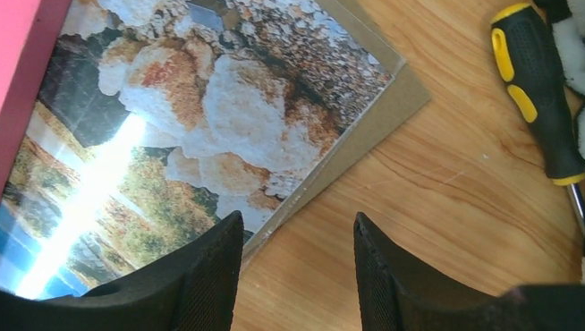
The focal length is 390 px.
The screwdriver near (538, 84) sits 199 millimetres from the camera.
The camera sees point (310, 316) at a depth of 207 millimetres.
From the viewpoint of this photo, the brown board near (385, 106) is 213 millimetres away.
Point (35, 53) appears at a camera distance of 186 millimetres.
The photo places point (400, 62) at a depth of 214 millimetres.
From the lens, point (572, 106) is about 220 millimetres away.
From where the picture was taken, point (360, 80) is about 212 millimetres away.
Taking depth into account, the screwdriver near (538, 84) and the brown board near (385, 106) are 82 millimetres apart.
